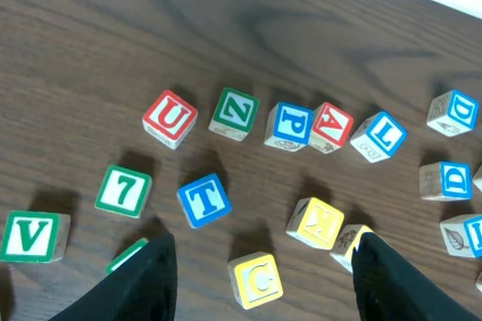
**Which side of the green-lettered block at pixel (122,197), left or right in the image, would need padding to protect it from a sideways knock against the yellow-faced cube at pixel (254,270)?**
Right.

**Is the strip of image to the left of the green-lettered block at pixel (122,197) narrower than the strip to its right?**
Yes.

